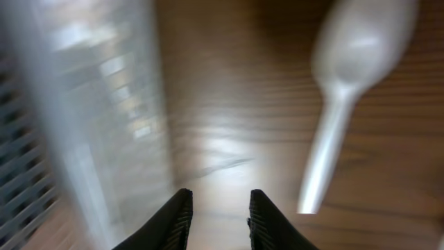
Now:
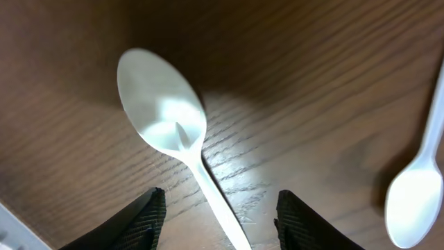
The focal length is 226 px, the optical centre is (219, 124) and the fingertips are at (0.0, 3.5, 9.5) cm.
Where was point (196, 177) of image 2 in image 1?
[327, 113]
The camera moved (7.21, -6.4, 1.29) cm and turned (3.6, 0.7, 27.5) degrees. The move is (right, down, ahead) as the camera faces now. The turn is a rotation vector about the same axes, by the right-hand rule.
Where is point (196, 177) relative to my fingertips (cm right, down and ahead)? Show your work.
Same point in image 1: (327, 113)
Lens distortion: small
With the camera's turn undone = (327, 113) rotated by (-3.6, -0.7, -27.5) degrees = (309, 79)
Shift in x = 309 - 196 = 113 px
Pixels from centre = 309 - 219 = 90 px
Depth = (focal length × move right - pixels from centre × move ahead) / shift = (226 × 7.21 - 90 × 1.29) / 113 = (1629.46 - 116.1) / 113 = 1513.36 / 113 = 13.4 cm
Right of the camera = (x - centre x) × depth / focal length = (196 - 219) × 13.4 / 226 = -1.4 cm
Down from the camera = (y - centre y) × depth / focal length = (177 - 124) × 13.4 / 226 = 3.1 cm
From the fingertips = (right, down, depth) - fingertips = (-1.4, 3.1, 13.4) - (0.0, 3.5, 9.5) = (-1.4, -0.4, 3.9) cm
Between the fingers? no
